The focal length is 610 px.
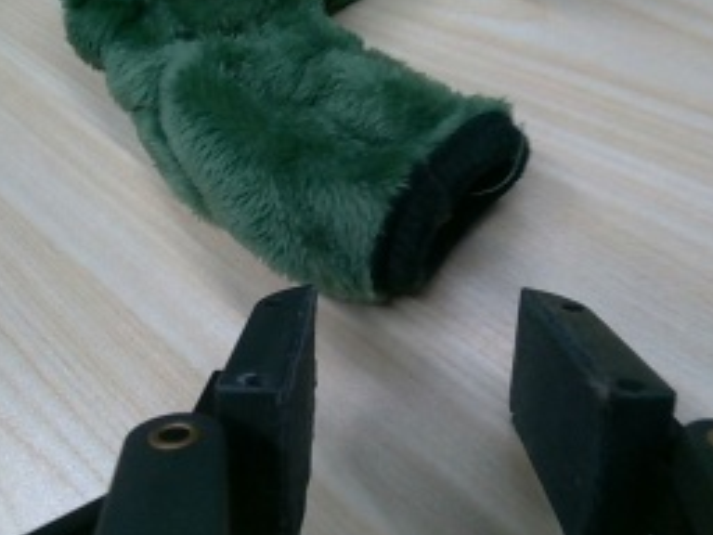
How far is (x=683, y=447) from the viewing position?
6.5 centimetres

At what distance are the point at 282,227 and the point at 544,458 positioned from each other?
67 millimetres

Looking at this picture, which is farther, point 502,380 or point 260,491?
point 502,380

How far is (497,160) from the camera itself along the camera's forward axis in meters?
0.126

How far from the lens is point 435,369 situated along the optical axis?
121 mm

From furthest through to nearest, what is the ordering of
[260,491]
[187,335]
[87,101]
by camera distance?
[87,101], [187,335], [260,491]

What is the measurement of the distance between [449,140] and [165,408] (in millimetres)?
78

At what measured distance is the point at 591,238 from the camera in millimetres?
131

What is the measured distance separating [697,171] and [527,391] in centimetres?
8.0

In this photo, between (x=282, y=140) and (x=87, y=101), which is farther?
(x=87, y=101)

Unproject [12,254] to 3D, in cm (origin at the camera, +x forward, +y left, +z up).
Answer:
(15.3, 8.7, 0.3)

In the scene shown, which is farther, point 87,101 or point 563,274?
point 87,101

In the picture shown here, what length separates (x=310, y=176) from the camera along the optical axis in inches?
4.63

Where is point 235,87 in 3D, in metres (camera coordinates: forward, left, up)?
(0.141, 0.028, 0.041)

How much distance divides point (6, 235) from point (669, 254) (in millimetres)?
160

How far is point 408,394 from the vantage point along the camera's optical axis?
120 millimetres

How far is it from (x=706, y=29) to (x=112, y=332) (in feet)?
0.544

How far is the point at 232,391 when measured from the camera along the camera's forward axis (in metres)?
0.068

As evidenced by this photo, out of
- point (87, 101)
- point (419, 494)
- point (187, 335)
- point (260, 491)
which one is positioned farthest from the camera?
point (87, 101)

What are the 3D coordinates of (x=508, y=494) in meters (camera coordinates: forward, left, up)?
(0.107, -0.027, -0.041)

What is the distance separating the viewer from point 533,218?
0.447ft

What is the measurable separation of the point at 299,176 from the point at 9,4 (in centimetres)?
16.4

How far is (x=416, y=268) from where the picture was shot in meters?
0.125
